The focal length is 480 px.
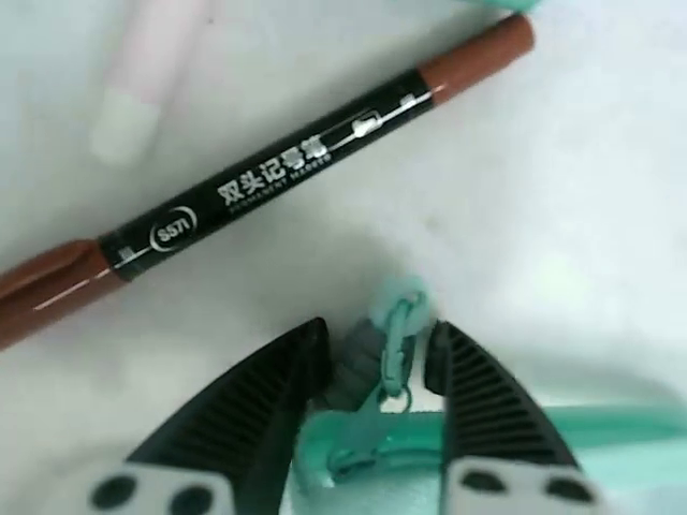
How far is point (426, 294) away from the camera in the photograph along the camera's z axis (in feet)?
0.485

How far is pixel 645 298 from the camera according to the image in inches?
6.13

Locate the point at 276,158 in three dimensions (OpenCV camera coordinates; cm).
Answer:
(-2.0, -2.6, 12.5)

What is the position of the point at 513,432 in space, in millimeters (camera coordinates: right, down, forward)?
(29, 32, 90)

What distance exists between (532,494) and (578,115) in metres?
0.103

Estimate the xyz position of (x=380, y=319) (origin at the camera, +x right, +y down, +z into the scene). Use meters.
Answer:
(0.008, 0.019, 0.146)

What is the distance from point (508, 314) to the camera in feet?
0.499

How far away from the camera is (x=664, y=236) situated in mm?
149

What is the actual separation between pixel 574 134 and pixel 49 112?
0.456 ft

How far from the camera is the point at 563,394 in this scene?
163 mm

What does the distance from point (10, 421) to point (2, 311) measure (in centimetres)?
4.9

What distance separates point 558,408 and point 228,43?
0.141m

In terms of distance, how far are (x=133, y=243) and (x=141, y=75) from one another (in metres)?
0.042

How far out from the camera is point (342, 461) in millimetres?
129

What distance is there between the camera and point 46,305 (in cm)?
12.5

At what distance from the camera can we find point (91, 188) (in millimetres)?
129

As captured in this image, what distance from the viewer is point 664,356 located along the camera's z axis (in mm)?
164

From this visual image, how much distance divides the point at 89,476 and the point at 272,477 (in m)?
0.034
